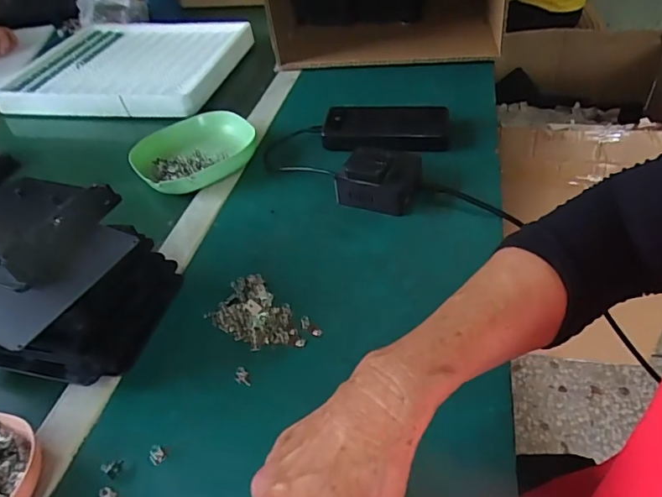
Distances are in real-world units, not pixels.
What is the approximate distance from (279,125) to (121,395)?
1.336ft

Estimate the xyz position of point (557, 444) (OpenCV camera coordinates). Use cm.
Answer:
(48.6, 42.1, 104.4)

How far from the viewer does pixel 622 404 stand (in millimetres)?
1081

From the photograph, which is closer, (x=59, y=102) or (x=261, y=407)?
(x=261, y=407)

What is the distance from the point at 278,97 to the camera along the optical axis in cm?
79.9

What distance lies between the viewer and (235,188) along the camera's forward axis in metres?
0.591

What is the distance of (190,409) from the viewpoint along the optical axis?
1.260ft

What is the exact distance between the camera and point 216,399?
38.9 cm

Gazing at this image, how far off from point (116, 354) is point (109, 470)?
90mm

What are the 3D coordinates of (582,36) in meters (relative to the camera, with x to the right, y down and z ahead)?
(0.595, -0.500, 1.145)

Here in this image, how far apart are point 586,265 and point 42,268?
1.283 ft

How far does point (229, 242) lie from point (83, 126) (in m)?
0.413

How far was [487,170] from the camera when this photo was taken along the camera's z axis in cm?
56.4

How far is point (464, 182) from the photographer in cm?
54.2

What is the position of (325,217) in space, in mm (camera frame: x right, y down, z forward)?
(-6, -32, 533)

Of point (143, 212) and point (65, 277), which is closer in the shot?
point (65, 277)

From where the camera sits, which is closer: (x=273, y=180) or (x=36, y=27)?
(x=273, y=180)

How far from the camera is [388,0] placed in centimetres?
101.0

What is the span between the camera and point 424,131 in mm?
605

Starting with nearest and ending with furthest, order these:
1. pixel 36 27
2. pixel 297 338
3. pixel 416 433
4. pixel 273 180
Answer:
pixel 416 433 → pixel 297 338 → pixel 273 180 → pixel 36 27

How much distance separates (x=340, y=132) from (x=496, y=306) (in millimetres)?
394

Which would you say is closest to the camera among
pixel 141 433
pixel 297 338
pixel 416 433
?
pixel 416 433

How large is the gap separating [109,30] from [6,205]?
622 millimetres
